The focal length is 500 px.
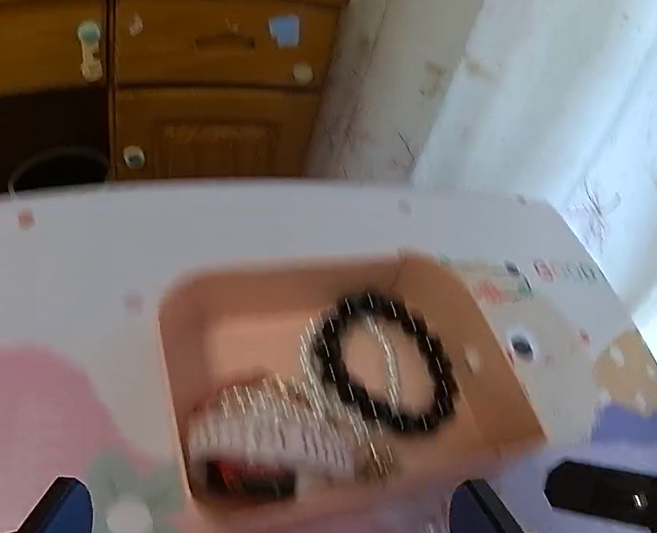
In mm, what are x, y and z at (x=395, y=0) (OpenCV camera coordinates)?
(98, -358, 593)

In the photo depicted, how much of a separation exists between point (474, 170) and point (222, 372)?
38.5 centimetres

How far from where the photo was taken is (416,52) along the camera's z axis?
0.562 meters

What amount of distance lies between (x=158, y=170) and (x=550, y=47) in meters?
0.633

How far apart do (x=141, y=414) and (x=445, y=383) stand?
169mm

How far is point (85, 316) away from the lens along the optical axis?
0.853 feet

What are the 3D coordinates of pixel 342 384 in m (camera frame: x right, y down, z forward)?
(0.008, 0.062, 0.258)

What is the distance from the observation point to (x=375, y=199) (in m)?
0.409

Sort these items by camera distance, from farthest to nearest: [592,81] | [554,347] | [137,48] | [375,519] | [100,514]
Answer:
[137,48] > [592,81] > [554,347] > [375,519] > [100,514]

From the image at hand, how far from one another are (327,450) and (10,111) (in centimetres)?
111.8

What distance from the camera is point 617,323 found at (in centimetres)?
39.3

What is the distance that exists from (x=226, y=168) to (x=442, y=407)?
2.223ft

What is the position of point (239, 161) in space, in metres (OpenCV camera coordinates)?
(-0.150, -0.185, 0.845)

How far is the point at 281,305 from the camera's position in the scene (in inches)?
11.12

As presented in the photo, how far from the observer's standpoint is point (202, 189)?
0.363 m

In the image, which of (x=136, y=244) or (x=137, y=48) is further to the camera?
(x=137, y=48)

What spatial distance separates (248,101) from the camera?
0.767 metres

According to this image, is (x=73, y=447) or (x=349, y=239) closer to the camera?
(x=73, y=447)

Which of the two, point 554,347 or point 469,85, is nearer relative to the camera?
point 554,347

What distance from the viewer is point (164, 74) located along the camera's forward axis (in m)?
0.685

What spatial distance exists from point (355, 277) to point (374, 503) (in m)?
0.127

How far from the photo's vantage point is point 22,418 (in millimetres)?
207

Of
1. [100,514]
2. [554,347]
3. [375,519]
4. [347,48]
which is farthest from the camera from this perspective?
[347,48]
